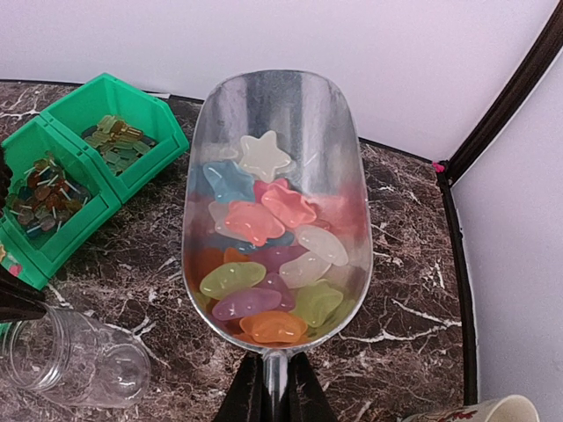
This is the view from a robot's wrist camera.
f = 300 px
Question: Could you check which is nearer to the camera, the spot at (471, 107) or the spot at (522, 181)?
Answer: the spot at (522, 181)

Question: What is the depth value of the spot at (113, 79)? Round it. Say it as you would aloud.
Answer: thirty-six centimetres

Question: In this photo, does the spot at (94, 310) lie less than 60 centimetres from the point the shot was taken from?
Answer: yes

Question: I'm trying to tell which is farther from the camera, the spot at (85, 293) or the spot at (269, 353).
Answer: the spot at (85, 293)

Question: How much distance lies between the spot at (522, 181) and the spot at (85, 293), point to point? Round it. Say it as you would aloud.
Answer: sixty-one centimetres

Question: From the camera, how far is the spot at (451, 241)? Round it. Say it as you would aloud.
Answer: forty-two centimetres

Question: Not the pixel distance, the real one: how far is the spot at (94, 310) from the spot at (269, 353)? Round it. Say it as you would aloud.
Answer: twenty-seven centimetres

